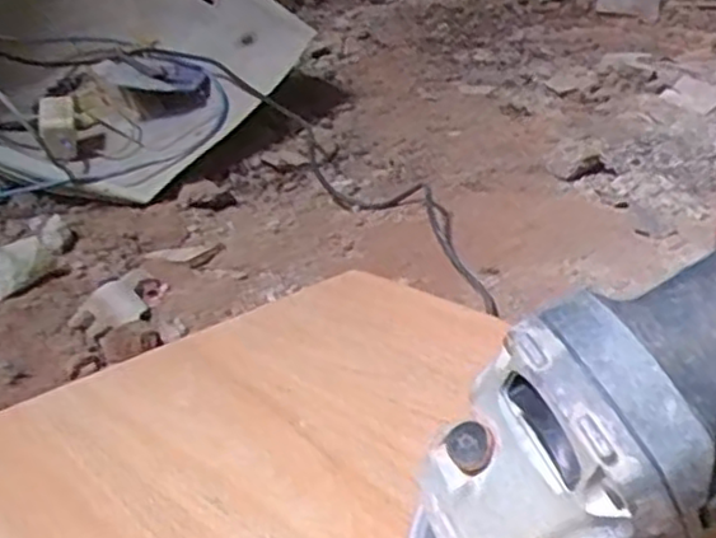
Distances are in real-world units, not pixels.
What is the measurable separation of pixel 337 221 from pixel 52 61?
0.523 meters

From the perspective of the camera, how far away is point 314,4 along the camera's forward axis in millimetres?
1602

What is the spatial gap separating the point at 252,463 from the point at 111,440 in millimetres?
88

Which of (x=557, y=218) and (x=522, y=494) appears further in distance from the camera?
(x=557, y=218)

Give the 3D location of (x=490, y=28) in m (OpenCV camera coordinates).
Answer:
(0.253, -0.460, 1.570)

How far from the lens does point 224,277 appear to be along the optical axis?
30.45 inches

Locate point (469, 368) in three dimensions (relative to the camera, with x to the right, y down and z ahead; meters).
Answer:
(0.066, 0.058, 0.488)

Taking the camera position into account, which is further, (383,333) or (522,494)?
(383,333)

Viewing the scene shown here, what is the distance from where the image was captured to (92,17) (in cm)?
114.5

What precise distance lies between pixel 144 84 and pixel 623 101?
2.045 ft

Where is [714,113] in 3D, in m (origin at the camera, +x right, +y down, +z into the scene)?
(0.453, -0.198, 1.051)

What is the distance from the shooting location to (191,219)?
89.6cm

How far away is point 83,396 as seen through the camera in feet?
1.652

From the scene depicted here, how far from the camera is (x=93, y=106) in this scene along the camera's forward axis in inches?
42.08

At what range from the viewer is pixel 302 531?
36.6 cm

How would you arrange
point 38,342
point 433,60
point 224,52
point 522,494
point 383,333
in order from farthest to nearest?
point 433,60, point 224,52, point 38,342, point 383,333, point 522,494

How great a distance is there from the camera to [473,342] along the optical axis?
51.4 centimetres

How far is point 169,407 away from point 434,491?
0.825 feet

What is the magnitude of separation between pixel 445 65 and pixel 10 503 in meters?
1.090

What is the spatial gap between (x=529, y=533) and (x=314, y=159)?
82.7 cm

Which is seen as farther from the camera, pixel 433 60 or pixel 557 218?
pixel 433 60

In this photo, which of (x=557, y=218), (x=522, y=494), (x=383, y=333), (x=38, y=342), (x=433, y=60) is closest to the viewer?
(x=522, y=494)

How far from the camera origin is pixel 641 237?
0.722 metres
